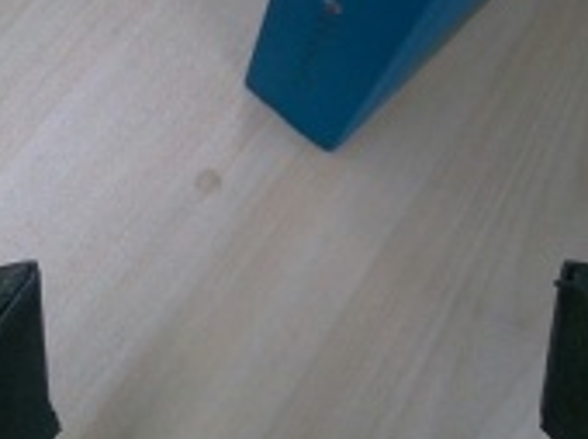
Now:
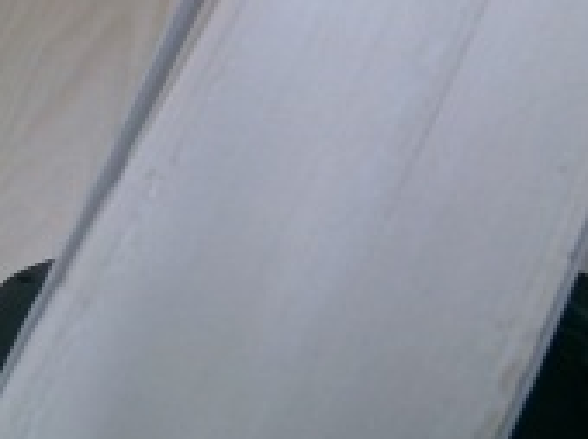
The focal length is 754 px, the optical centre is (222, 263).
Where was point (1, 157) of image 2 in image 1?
out of view
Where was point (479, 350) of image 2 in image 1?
moved
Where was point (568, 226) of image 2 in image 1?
moved
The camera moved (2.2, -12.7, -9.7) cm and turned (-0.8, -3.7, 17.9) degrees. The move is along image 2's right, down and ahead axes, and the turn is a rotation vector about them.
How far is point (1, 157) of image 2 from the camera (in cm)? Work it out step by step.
In image 1: out of view, so can't triangulate
Depth by eye ≈ 31.2 cm
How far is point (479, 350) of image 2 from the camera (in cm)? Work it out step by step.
In image 1: it moved, so can't triangulate
Depth by eye ≈ 6.7 cm
